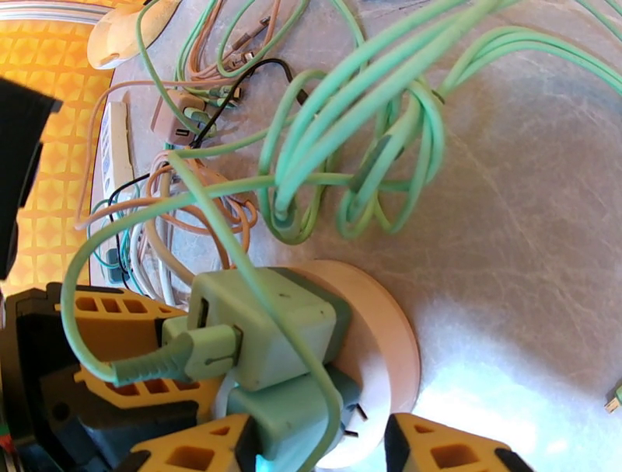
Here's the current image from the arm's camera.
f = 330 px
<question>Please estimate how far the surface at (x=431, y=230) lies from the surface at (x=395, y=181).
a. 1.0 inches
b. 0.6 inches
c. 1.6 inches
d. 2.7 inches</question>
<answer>a. 1.0 inches</answer>
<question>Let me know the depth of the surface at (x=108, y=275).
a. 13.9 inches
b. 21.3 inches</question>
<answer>a. 13.9 inches</answer>
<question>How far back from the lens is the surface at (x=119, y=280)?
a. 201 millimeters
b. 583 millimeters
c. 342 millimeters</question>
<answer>c. 342 millimeters</answer>
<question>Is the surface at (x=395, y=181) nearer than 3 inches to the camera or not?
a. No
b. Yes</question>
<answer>a. No</answer>
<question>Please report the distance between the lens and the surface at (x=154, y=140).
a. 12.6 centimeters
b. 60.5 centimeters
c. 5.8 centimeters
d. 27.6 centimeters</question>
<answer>d. 27.6 centimeters</answer>
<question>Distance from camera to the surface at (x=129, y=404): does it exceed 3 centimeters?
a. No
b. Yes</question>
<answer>b. Yes</answer>
